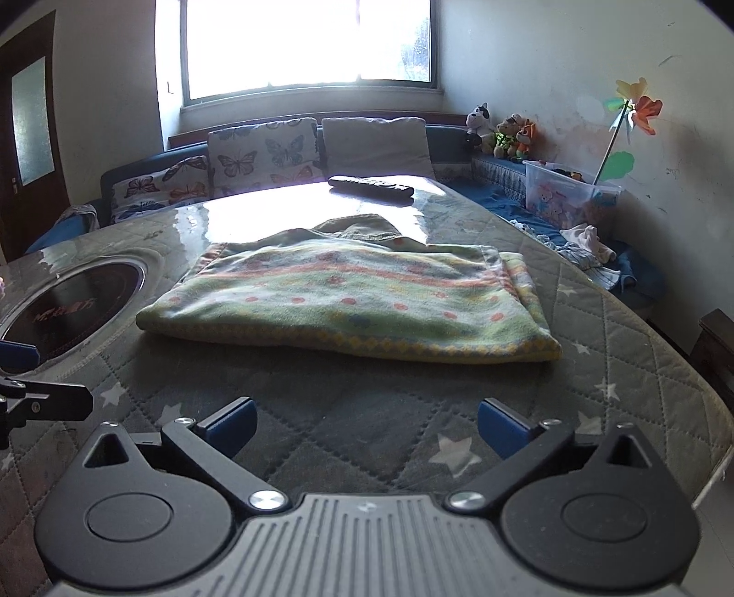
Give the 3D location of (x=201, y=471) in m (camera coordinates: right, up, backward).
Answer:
(-0.038, -0.035, -0.065)

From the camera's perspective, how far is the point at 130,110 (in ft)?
4.63

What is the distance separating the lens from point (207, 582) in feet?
0.11

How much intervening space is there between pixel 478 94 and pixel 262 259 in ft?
8.03

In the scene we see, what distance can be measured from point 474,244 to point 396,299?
7.48 inches

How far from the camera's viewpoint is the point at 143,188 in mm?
1503

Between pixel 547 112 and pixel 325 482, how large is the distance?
6.656 ft

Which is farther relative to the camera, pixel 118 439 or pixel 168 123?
pixel 168 123

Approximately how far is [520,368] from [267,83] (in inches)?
114.09

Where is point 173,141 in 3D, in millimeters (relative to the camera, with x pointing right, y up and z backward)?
(-1293, 1173, -1779)

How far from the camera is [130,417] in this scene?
175 mm

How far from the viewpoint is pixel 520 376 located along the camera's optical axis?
205 mm

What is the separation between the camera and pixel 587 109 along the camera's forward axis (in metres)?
1.16

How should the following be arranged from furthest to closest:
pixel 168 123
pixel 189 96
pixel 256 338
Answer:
pixel 189 96, pixel 168 123, pixel 256 338

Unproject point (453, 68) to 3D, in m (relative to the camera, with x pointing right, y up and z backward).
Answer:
(0.694, 2.006, -2.137)

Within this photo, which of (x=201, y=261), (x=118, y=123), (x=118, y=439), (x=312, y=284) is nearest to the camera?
(x=118, y=439)

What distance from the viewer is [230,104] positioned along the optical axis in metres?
2.07

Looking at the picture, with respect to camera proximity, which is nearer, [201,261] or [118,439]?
[118,439]

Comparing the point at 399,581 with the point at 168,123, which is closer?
the point at 399,581

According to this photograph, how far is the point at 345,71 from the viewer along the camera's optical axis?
2277mm

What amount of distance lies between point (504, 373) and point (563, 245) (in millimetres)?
1195

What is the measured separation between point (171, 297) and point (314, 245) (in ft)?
0.45

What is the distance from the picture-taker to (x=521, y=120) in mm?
1617
